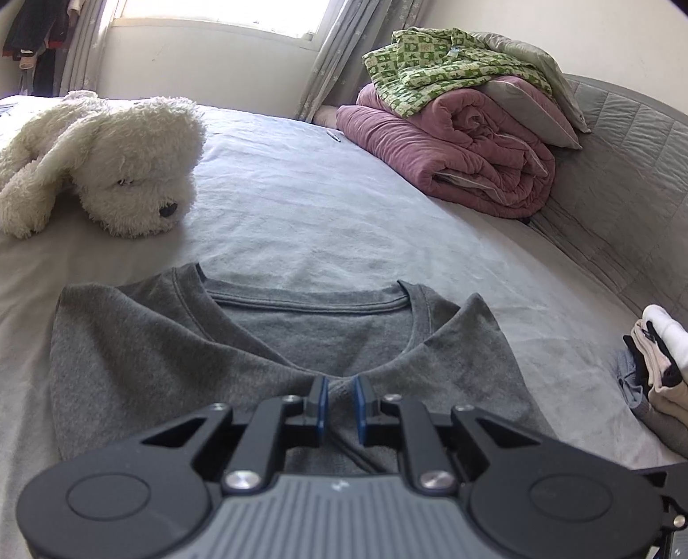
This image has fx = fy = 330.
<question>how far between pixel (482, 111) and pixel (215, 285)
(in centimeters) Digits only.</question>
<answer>80</answer>
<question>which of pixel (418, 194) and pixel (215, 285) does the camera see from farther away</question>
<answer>pixel (418, 194)</answer>
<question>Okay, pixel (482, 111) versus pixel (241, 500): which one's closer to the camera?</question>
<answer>pixel (241, 500)</answer>
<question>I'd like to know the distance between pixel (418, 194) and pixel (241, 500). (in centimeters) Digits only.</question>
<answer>71</answer>
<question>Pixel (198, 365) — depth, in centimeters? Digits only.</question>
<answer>15</answer>
